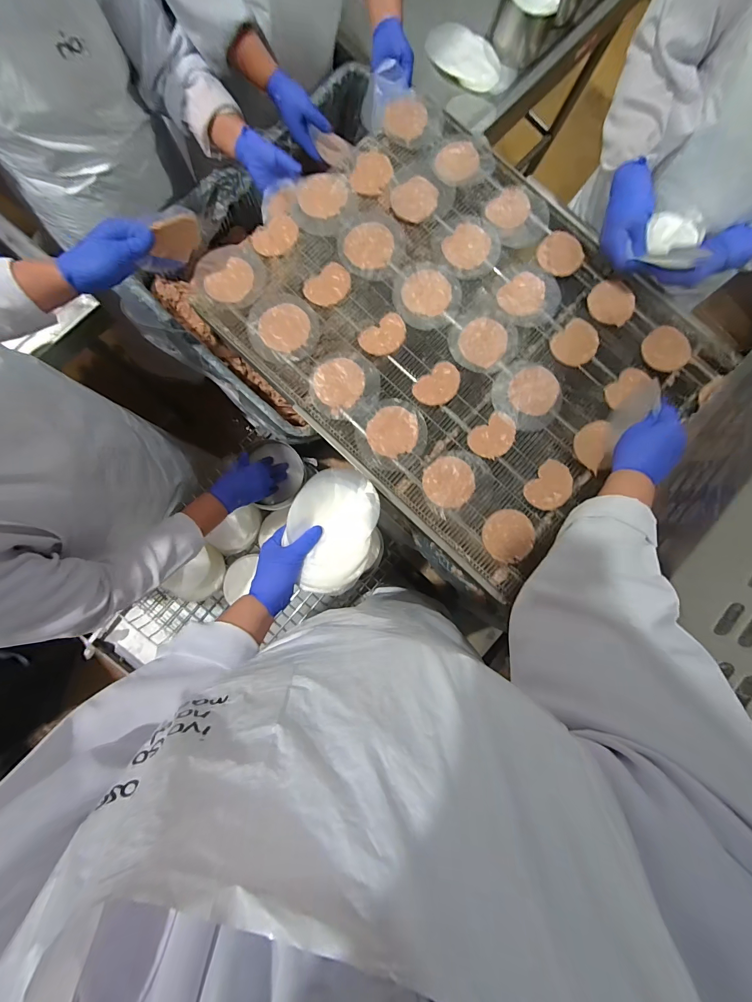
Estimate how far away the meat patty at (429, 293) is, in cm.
65.6
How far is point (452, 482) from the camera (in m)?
0.613
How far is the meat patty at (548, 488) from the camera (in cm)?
62.4
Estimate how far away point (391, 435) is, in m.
0.620
